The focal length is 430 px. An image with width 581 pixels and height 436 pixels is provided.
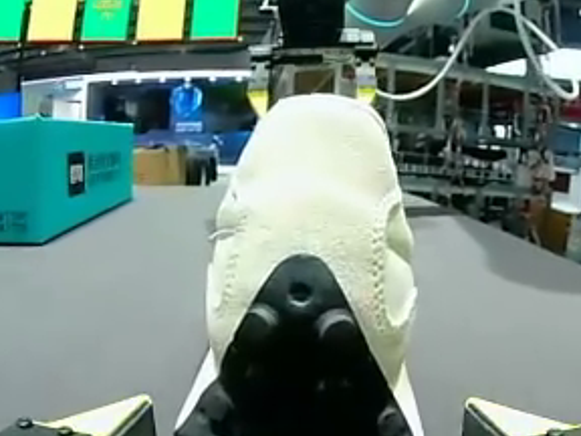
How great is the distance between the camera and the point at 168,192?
0.877 metres

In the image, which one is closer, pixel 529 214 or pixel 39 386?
pixel 39 386

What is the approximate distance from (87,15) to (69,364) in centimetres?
589.8

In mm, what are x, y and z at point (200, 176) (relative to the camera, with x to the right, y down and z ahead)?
(-941, -438, 4402)

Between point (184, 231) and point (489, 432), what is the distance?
477 mm

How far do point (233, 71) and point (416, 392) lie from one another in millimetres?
6244

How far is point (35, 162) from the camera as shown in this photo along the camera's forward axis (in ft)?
1.332

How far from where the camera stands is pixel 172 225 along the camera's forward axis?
560 mm

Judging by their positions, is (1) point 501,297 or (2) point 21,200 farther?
(2) point 21,200

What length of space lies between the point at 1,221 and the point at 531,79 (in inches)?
115.24

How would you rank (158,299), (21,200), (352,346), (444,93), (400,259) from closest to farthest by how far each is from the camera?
1. (352,346)
2. (400,259)
3. (158,299)
4. (21,200)
5. (444,93)

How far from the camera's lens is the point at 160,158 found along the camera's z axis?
339.6 cm

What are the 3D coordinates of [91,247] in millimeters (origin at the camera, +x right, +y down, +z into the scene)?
(-215, 28, 426)

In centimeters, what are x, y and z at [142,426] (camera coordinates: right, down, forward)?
(-3.7, 4.9, 9.0)

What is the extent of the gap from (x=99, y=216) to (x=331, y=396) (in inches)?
22.48

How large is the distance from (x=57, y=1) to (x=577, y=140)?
6.716 meters

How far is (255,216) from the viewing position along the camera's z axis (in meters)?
0.118

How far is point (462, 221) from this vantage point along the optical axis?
67.3 centimetres

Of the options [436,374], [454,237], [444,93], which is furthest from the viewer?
[444,93]

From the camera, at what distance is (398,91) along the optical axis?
2.595m

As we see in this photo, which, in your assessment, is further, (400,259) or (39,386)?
(39,386)

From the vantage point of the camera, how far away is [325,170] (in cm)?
11.7

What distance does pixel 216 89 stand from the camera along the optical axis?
5.829 meters
